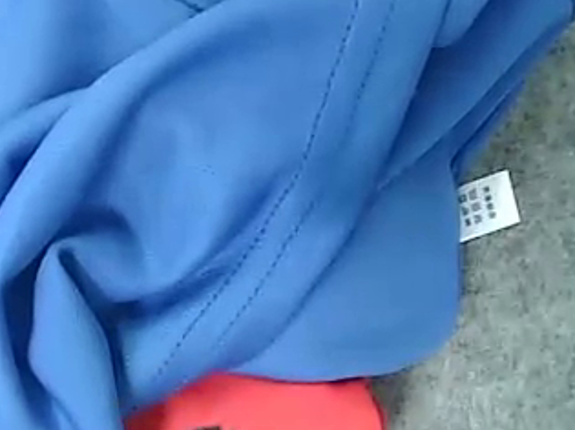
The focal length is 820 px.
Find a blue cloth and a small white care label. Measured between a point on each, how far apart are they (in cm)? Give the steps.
Blue cloth: at (157, 146), depth ≈ 17.7 cm
Small white care label: at (486, 199), depth ≈ 20.6 cm
Offset in the image plane ≈ 7.9 cm
Depth offset = 20.6 - 17.7 = 2.9 cm
Straight-line distance = √(offset in the image plane² + depth offset²) = √(7.9² + 2.9²) = 8.4 cm
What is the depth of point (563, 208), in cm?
22.4
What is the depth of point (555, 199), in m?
0.22
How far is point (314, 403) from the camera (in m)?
0.20
